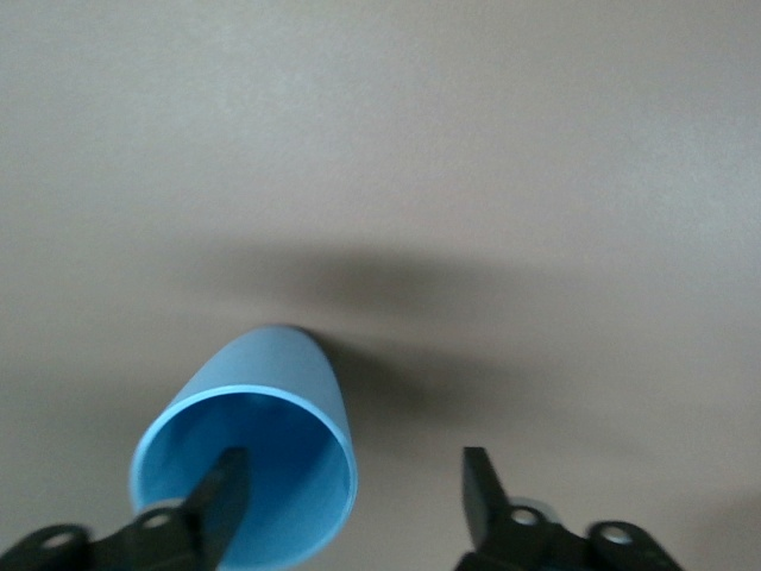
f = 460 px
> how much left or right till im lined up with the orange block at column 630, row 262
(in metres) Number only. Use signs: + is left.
not visible
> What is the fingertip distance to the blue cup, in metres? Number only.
0.093
